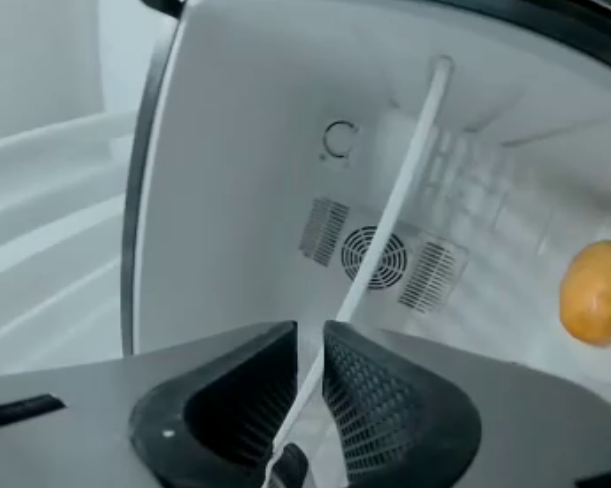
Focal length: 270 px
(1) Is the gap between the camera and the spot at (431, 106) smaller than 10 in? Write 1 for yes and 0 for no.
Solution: 1
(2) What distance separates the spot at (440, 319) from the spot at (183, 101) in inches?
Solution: Around 13.8 in.
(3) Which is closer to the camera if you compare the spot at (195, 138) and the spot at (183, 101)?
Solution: The spot at (183, 101), by the look of it.
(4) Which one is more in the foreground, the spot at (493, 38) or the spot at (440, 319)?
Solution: The spot at (493, 38) is in front.
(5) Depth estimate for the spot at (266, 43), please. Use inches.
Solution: I'd say 6.1 in.
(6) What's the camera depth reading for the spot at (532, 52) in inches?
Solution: Estimated at 2.6 in.
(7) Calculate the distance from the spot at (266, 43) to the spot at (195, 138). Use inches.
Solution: Best guess: 3.5 in.
